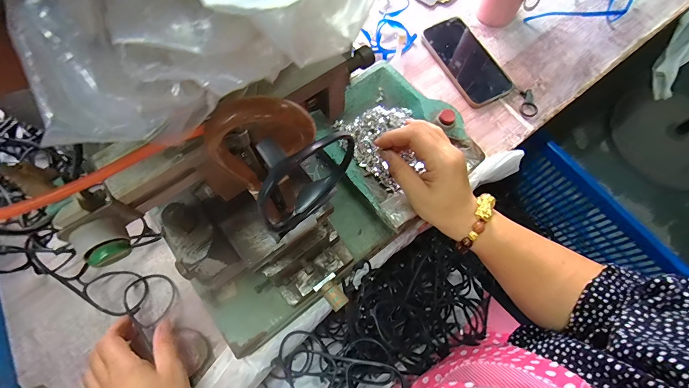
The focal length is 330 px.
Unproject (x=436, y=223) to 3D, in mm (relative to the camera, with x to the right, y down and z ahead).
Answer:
(96, 30, 347)

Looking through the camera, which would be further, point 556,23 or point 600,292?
point 556,23

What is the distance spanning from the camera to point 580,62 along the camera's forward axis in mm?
543

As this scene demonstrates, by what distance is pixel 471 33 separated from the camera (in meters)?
0.547

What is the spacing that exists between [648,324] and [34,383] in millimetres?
617

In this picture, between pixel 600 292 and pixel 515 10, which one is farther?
pixel 515 10

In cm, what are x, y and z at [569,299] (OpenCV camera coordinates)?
(22.0, 10.3, 32.4)

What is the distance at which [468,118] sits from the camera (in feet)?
1.631

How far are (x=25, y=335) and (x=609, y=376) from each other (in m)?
0.588

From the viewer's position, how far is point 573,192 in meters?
0.863

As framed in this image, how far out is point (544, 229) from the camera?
105.3 centimetres

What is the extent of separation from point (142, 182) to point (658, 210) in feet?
5.614

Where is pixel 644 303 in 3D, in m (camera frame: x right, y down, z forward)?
(0.265, 0.096, 0.293)

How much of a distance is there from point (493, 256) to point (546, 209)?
0.793 m

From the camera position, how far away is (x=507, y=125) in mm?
496

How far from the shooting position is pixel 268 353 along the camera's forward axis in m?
0.384

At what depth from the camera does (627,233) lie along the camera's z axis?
81.3 cm

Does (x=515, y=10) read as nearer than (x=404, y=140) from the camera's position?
No

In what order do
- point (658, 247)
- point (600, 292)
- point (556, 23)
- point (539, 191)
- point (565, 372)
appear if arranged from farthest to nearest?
point (539, 191)
point (658, 247)
point (556, 23)
point (600, 292)
point (565, 372)

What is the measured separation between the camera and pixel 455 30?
54.3cm

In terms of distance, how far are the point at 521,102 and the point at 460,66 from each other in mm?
108

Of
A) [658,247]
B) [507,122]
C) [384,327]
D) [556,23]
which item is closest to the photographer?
[384,327]
